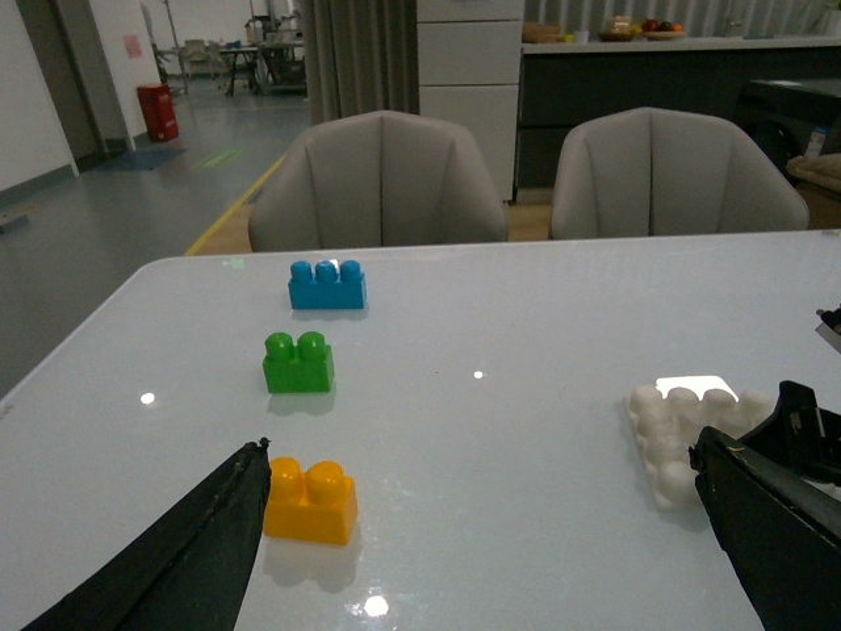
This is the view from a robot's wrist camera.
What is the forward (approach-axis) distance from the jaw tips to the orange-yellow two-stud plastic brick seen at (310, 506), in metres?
0.174 metres

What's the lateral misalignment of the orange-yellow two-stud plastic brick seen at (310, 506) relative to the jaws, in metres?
0.085 metres left

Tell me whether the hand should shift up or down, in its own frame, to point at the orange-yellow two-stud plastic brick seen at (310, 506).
down

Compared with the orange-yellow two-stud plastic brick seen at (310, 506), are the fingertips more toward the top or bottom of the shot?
top

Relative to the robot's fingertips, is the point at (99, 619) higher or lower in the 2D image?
lower

